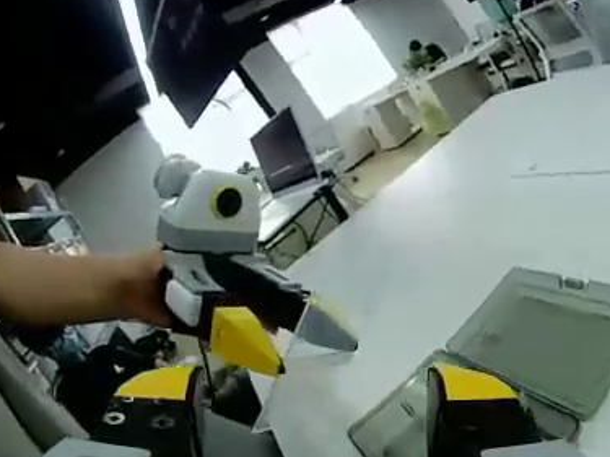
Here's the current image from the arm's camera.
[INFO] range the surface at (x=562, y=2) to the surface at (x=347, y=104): 382 cm.
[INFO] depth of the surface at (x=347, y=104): 490 cm.
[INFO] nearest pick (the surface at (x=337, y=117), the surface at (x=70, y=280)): The surface at (x=70, y=280).
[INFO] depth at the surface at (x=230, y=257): 26 cm.
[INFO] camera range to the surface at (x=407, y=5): 500 cm.
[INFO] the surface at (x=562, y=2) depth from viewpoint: 121 cm.
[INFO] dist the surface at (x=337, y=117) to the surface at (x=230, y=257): 493 cm.
